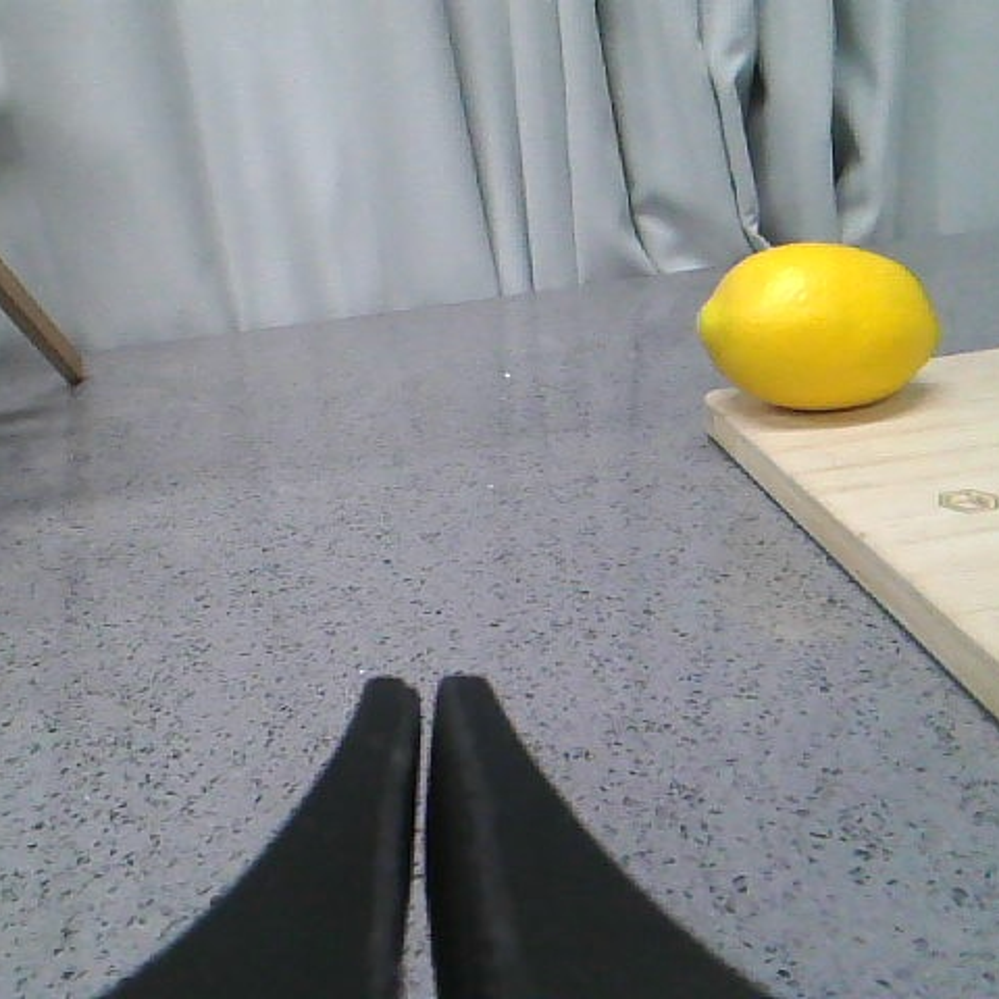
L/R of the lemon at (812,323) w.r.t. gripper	right
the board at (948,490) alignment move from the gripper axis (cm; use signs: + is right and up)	16.9, -5.4
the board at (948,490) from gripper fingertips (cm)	27.2
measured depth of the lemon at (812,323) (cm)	36.9
